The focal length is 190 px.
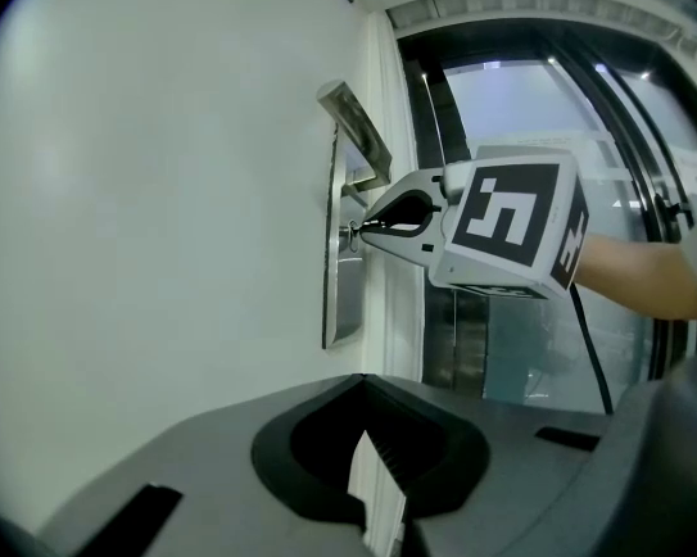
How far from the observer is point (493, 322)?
0.485 meters

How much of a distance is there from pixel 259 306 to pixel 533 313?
67.5cm

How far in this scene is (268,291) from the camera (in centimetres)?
14.3

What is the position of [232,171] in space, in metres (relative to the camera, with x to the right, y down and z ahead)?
(-0.081, -0.074, 0.116)

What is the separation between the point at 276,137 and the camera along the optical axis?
0.145 metres

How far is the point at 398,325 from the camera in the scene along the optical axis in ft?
0.901

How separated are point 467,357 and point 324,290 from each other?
0.543m

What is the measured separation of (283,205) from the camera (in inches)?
6.10

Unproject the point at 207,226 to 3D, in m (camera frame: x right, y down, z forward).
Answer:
(-0.087, -0.032, 0.104)

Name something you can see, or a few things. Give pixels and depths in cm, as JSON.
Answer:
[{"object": "plate", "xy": [342, 284], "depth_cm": 20.7}]

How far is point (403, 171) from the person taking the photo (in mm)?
313

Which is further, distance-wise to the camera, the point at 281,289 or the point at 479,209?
the point at 281,289

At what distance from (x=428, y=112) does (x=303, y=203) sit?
727mm

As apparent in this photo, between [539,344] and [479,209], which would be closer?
[479,209]

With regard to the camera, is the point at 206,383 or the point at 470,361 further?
the point at 470,361

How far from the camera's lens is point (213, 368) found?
0.102 meters

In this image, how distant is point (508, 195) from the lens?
3.23 inches

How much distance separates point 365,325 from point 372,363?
5.5 cm
